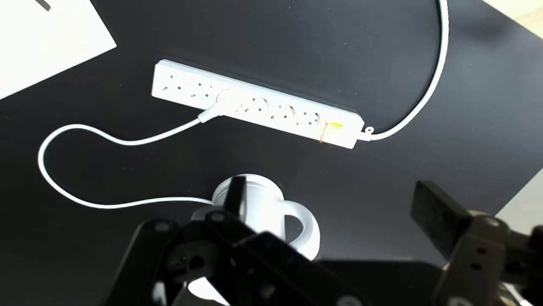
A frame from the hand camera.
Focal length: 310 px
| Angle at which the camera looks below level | 63° |
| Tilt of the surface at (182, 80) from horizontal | 1° |
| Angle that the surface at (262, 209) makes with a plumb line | 2° |
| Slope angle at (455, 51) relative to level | 0° |
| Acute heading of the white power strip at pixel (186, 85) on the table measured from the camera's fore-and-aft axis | 71° |
